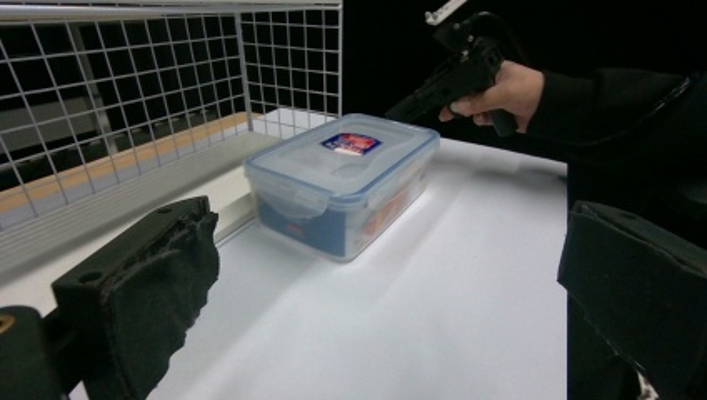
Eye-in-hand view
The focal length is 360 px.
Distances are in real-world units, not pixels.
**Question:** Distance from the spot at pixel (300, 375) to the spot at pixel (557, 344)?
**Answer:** 17 centimetres

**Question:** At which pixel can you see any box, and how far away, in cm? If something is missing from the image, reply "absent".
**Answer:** (342, 167), 32 centimetres

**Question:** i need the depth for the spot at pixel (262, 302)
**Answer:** 27 centimetres

